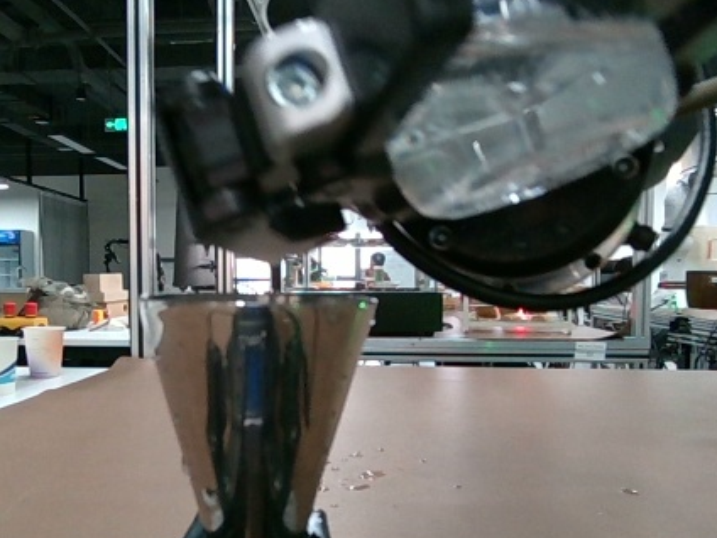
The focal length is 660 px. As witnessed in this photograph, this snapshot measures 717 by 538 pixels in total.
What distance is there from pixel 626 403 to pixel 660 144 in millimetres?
712

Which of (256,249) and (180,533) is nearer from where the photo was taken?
(256,249)

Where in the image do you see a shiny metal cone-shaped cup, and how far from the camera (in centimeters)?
(254, 400), 10.3 centimeters

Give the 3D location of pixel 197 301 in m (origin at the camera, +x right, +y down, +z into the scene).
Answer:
(-0.026, 0.005, 0.102)

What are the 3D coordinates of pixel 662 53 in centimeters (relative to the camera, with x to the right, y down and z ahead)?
(9.2, -6.5, 21.4)

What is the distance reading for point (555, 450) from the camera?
0.639m

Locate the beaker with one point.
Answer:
(535,104)

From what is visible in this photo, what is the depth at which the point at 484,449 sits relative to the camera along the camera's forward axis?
640 millimetres

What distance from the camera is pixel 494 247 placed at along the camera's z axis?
0.241 metres

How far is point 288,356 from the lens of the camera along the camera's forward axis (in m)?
0.103

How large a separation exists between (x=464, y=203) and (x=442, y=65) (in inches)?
2.15

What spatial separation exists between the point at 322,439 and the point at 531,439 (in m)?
0.620

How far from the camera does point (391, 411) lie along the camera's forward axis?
0.812 metres

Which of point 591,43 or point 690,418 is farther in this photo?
point 690,418

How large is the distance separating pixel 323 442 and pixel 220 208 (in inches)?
3.51

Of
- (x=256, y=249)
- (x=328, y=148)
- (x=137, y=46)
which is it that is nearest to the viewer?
(x=328, y=148)

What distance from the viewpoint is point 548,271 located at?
24.9cm

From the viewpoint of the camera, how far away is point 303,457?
0.360 ft

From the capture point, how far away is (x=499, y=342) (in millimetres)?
1851
